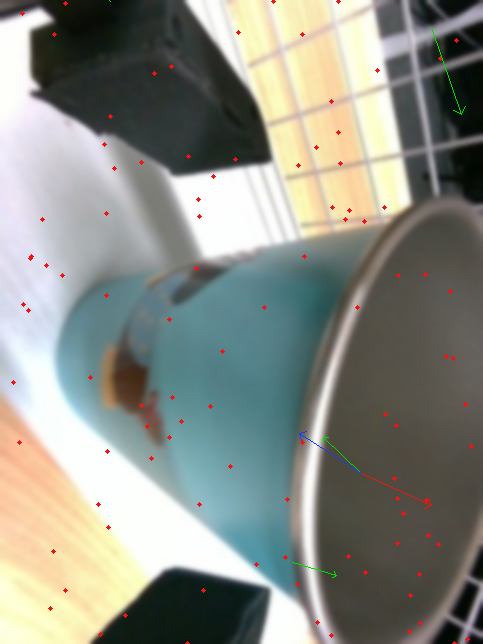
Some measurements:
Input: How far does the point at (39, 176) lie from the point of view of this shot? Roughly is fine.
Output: 14cm.
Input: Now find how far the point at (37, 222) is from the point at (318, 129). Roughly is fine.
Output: 19cm.
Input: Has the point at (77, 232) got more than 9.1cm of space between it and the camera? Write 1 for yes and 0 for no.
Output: 1
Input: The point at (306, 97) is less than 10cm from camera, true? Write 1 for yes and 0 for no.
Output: 0
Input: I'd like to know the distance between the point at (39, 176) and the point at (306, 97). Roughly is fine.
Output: 18cm.
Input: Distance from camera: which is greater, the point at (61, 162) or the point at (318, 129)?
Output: The point at (318, 129).
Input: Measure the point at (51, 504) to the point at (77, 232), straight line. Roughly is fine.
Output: 10cm.
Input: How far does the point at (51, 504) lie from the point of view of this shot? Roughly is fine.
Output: 16cm.
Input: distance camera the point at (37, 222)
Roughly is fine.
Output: 14cm.
